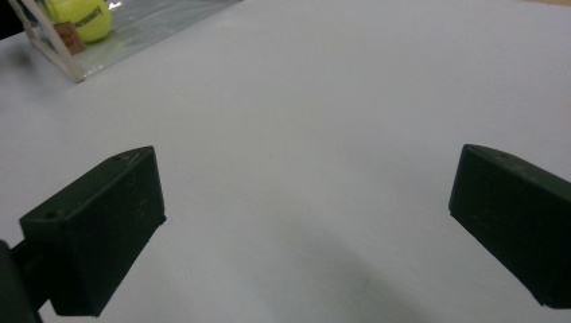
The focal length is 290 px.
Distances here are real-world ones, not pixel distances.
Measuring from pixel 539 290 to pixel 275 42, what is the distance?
0.305 m

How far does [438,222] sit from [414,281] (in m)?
0.035

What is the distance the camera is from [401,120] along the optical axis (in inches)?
8.06

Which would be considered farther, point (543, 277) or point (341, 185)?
point (341, 185)

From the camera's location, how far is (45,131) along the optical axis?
27.3 cm

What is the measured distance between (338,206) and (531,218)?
10.5 cm

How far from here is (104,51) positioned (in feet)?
1.242

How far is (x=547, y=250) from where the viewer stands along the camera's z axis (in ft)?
0.209

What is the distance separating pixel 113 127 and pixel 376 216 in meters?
0.233

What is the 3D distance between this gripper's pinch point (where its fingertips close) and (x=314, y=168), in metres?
0.077

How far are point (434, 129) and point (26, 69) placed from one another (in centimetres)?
49.3

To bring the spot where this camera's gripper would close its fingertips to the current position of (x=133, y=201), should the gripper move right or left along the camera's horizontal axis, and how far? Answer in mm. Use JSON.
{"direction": "left", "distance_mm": 48}

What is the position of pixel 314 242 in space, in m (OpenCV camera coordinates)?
(0.016, 0.044, 0.156)

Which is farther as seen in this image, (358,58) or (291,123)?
(358,58)

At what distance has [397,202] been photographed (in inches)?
6.40

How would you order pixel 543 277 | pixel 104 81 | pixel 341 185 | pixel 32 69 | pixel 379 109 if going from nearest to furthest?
pixel 543 277
pixel 341 185
pixel 379 109
pixel 104 81
pixel 32 69

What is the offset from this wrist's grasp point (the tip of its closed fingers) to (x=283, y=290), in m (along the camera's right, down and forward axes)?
(-0.010, 0.056, 0.029)

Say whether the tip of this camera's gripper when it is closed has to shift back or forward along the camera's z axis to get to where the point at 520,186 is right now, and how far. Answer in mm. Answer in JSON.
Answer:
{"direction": "back", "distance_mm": 44}

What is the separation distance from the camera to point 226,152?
0.213 meters

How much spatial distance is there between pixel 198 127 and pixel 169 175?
0.168 ft

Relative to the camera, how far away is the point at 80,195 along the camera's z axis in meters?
0.062

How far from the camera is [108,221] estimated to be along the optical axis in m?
0.066

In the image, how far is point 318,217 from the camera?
0.543 ft

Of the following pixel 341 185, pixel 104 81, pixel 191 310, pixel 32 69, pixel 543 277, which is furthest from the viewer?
pixel 32 69

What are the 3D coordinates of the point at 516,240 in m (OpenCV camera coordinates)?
(0.056, 0.019, 0.070)

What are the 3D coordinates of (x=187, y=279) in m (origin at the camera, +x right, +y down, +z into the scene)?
(-0.051, 0.062, 0.154)
